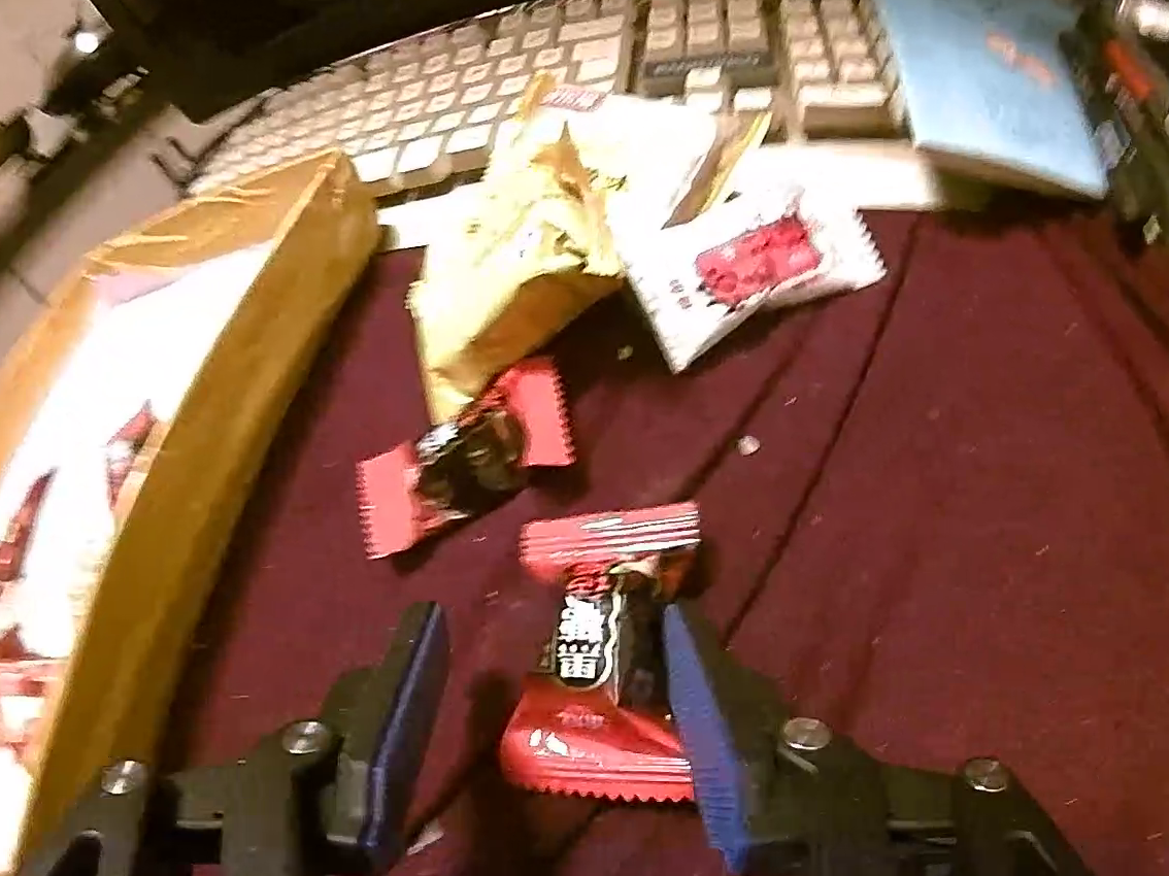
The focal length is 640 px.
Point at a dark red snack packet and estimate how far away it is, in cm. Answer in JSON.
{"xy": [471, 462], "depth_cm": 16.3}
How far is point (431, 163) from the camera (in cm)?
25.6
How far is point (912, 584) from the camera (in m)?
0.123
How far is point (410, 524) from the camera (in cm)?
16.8
